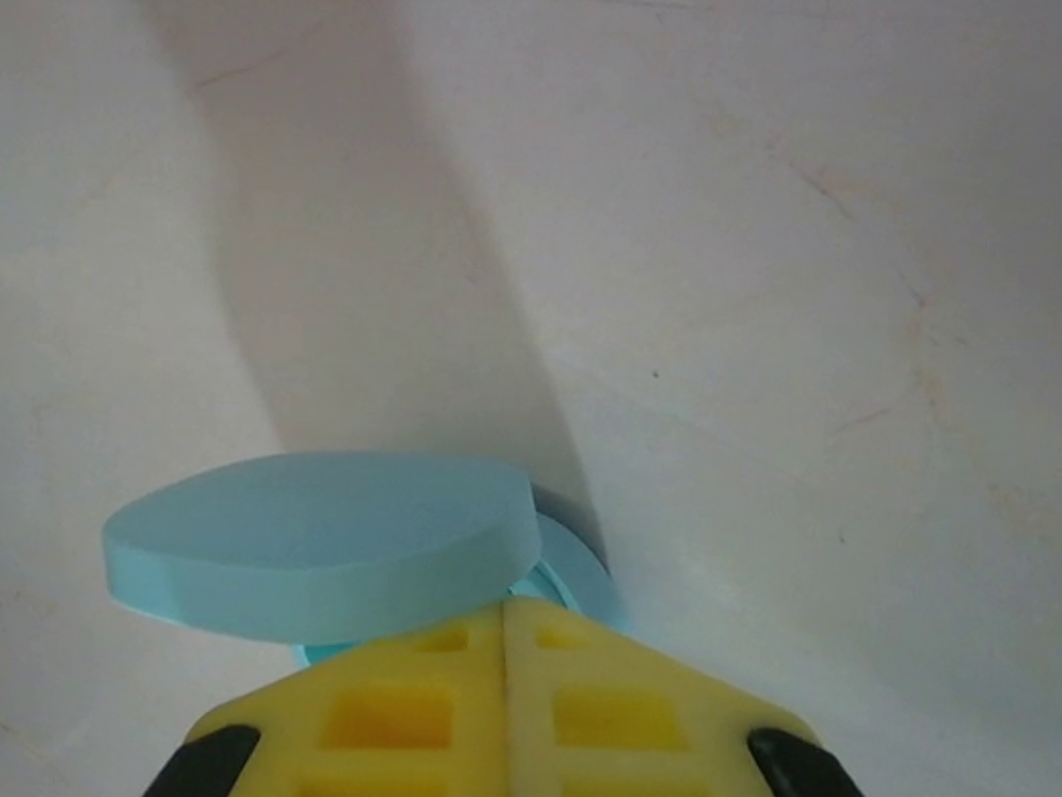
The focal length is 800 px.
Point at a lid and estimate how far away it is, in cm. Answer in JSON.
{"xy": [292, 547], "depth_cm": 8.3}
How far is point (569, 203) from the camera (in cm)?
11.2
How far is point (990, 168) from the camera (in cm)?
8.5
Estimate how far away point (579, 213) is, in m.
0.11
